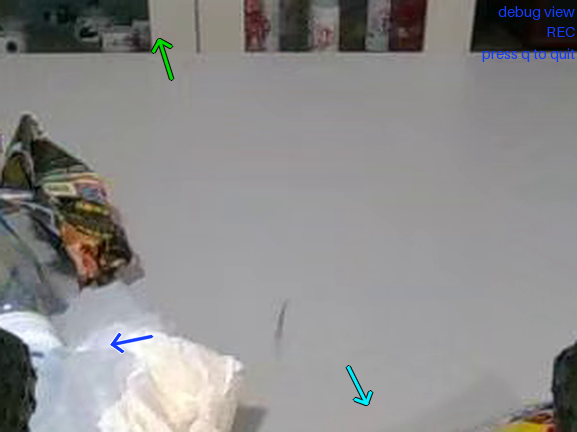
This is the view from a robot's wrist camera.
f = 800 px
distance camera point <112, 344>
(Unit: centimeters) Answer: 21.4 centimeters
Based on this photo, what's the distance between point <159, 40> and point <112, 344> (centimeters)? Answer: 88.5 centimeters
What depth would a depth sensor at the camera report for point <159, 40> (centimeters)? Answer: 105.0 centimeters
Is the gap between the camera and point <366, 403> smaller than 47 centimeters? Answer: yes
